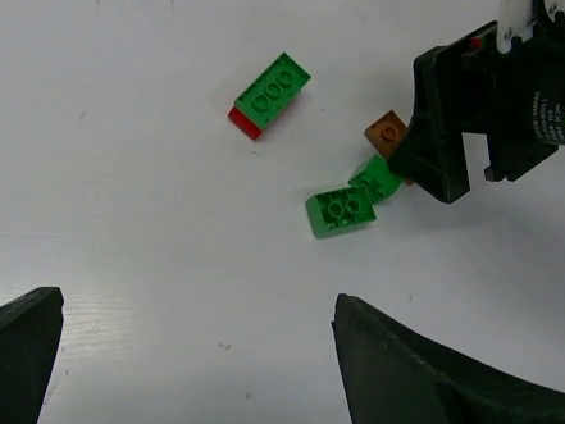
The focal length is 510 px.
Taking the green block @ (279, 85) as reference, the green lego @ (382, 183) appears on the right side in the photo.
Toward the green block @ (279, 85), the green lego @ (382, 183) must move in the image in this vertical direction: up.
